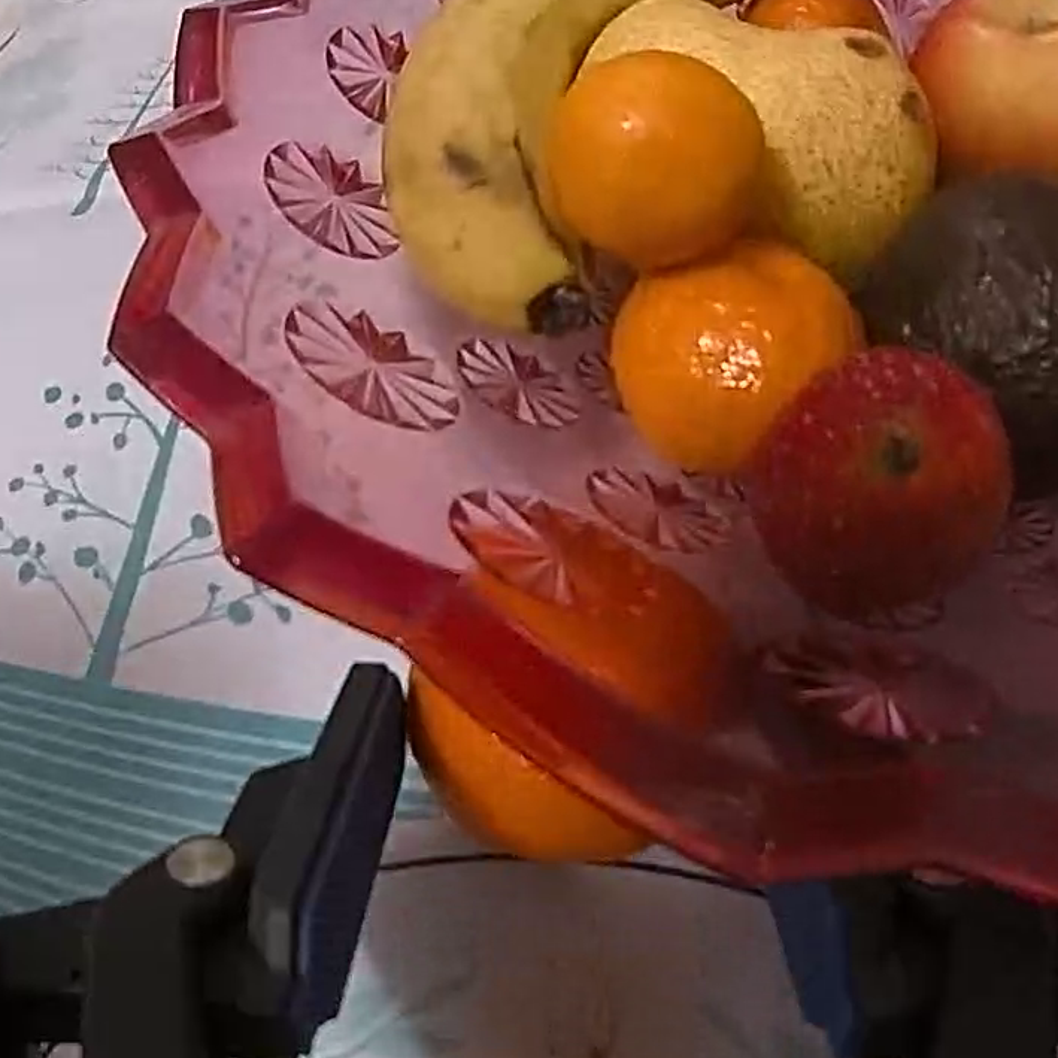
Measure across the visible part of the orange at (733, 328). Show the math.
True size: about 3.7 cm
Endpoints: (635, 427), (804, 258)
Size in pixels = sqrt((804 - 635)^2 + (427 - 258)^2) = 239 px
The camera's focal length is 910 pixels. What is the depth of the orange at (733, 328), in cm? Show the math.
Depth = focal length * true size / size in pixels = 910 * 3.7 / 239 = 14.1 cm
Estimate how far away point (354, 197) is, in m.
0.158
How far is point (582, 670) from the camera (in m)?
0.082
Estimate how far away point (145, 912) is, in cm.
6.8
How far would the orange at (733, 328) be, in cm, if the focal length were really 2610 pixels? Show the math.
Depth = focal length * true size / size in pixels = 2610 * 3.7 / 239 = 40.4 cm
